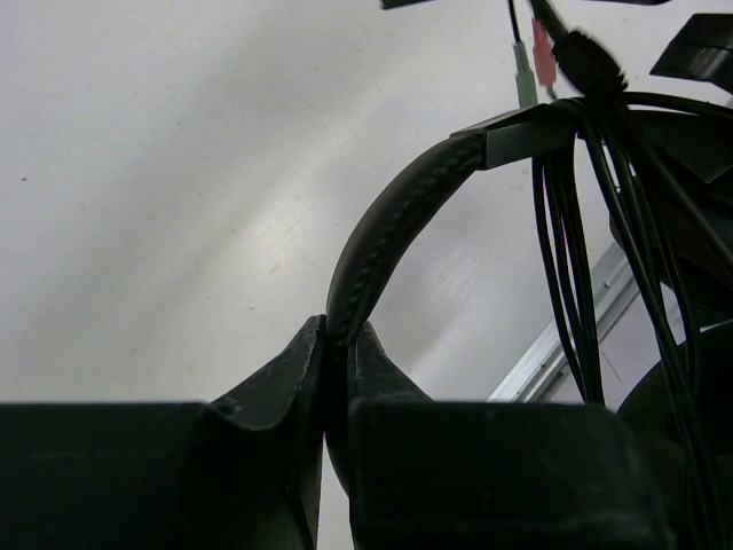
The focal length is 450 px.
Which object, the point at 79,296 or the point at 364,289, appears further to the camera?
the point at 79,296

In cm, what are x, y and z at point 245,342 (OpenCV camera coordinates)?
(-9.0, 5.0, 36.0)

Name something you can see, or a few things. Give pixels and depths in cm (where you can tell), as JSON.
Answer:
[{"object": "padded headband", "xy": [395, 218], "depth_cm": 11.7}, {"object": "metal rail", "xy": [538, 364], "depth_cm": 39.9}, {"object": "green plug", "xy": [525, 80]}]

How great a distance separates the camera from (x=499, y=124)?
118 millimetres

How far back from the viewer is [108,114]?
1.140 ft

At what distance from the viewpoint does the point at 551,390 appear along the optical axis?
1.312 feet

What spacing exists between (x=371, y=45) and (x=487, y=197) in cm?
16.5

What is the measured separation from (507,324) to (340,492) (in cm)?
20.0

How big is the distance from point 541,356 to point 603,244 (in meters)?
0.12

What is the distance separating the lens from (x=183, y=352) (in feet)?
1.15

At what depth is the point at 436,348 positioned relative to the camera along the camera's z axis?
15.14 inches

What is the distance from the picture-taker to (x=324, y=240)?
0.37 meters

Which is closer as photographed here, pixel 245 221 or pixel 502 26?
pixel 245 221

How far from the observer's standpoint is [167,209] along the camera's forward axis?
13.88 inches

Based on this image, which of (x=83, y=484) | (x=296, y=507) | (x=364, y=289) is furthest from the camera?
(x=364, y=289)

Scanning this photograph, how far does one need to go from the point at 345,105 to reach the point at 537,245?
0.21m

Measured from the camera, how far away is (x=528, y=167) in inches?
15.85

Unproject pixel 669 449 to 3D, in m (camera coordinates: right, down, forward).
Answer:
(0.106, 0.058, 0.152)
